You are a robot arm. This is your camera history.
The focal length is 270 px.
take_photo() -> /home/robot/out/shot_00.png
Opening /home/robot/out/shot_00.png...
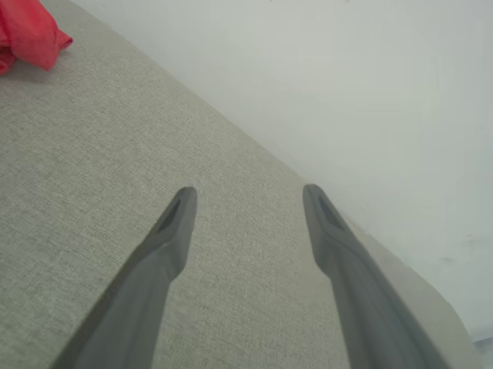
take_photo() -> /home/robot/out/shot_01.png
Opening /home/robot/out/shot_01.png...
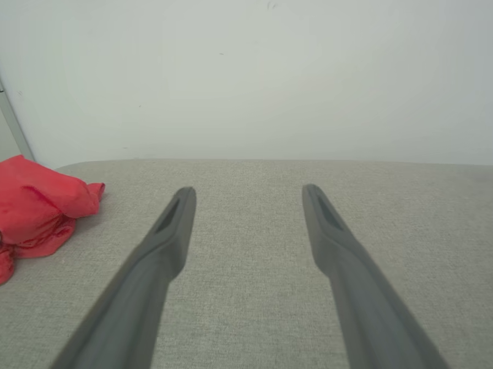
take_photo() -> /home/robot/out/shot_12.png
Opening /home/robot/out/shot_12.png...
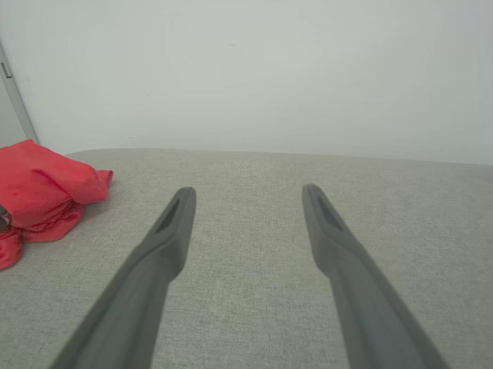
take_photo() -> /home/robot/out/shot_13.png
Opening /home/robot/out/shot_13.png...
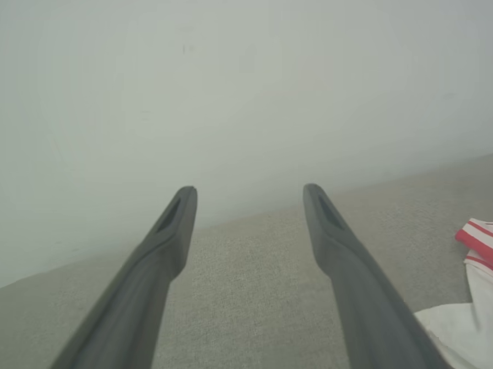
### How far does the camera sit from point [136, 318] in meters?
0.064 metres

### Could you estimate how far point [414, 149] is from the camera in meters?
0.619 metres

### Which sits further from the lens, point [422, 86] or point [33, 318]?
Point [422, 86]

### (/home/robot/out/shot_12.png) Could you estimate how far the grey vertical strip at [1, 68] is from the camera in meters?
0.634 metres

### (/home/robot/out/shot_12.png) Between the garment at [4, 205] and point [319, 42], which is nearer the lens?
The garment at [4, 205]

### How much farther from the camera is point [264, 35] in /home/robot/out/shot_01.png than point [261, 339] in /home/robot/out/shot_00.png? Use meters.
0.323 metres

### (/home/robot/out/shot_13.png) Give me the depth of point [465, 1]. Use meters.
0.486 metres

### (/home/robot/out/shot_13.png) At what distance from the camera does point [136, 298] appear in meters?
0.067 metres

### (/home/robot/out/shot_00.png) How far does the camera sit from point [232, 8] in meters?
0.518 metres

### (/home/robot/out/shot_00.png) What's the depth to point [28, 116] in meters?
0.215 metres

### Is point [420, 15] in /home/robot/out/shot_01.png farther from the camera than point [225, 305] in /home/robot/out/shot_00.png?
Yes

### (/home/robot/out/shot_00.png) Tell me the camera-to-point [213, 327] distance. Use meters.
0.208 metres

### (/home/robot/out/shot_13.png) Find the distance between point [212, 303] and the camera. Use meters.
0.279 metres

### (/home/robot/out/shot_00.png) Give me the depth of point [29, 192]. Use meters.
0.185 metres

